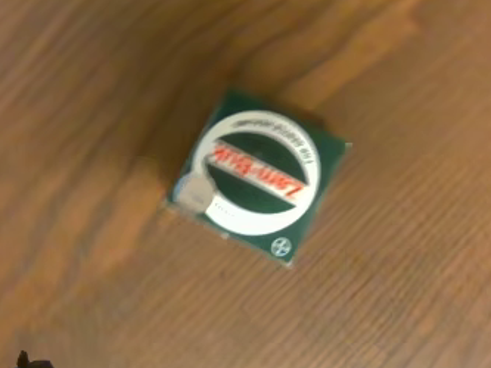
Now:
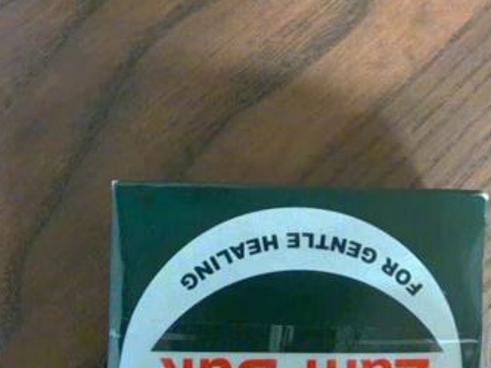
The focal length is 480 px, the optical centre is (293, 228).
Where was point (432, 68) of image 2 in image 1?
[371, 72]
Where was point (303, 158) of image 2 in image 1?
[313, 107]
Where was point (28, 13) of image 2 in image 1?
[201, 42]
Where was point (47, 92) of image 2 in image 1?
[208, 74]
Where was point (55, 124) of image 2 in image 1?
[210, 87]
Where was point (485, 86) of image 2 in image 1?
[395, 80]
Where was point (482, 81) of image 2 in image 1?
[393, 78]
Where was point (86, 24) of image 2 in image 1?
[225, 47]
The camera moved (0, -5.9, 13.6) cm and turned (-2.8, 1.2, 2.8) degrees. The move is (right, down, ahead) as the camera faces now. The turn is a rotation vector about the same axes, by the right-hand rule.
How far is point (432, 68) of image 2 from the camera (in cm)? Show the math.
Same point in image 1: (371, 72)
Lens distortion: small
Without the rotation = (371, 72) rotated by (2.8, -1.2, -2.8) degrees = (354, 43)
Shift in x = 354 − 432 = -78 px
Pixels from centre = 354 − 293 = 61 px
Depth = (focal length × move right − pixels from centre × move ahead) ÷ shift = (480 × 0 − 61 × 13.6) ÷ (-78) = (0 − 829.6) ÷ (-78) = -829.6 ÷ (-78) = 10.6 cm
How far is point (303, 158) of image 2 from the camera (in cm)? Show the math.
Same point in image 1: (313, 107)
Lens distortion: small
Without the rotation = (313, 107) rotated by (2.8, -1.2, -2.8) degrees = (297, 81)
Shift in y = 81 − 158 = -77 px
Pixels from centre = 81 − 228 = -147 px
Depth = (focal length × move down − pixels from centre × move ahead) ÷ shift = (480 × (-5.9) − (-147) × 13.6) ÷ (-77) = (-2832 − (-1999.2)) ÷ (-77) = -832.8 ÷ (-77) = 10.8 cm
